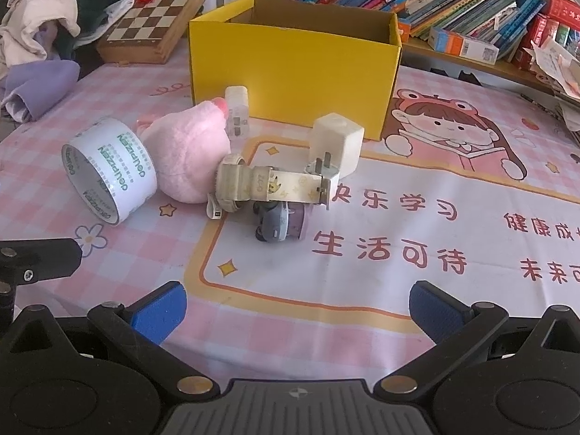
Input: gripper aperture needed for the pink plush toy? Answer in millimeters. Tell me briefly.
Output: Close to 65 mm.
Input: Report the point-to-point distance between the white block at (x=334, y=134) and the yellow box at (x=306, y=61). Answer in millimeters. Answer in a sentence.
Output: That's roughly 102 mm.
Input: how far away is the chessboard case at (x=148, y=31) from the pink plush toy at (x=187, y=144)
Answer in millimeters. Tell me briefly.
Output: Somewhere around 412 mm.
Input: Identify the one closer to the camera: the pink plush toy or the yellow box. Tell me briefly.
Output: the pink plush toy
